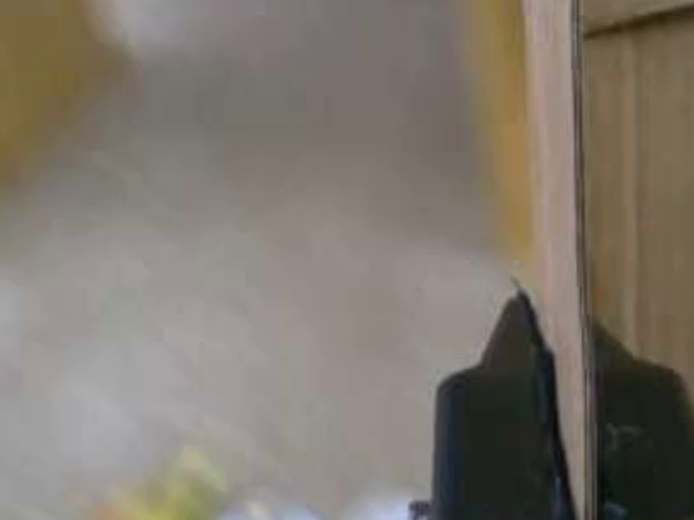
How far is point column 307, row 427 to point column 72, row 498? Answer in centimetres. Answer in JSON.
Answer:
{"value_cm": 19.2}
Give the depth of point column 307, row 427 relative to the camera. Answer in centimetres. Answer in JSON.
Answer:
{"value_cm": 65.7}
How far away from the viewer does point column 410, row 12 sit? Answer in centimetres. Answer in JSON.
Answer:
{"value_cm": 112.9}
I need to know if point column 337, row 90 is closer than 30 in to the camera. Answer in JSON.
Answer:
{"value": false}
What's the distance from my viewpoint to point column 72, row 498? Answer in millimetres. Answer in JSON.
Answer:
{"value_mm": 677}
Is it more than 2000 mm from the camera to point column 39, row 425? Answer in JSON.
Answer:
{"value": false}
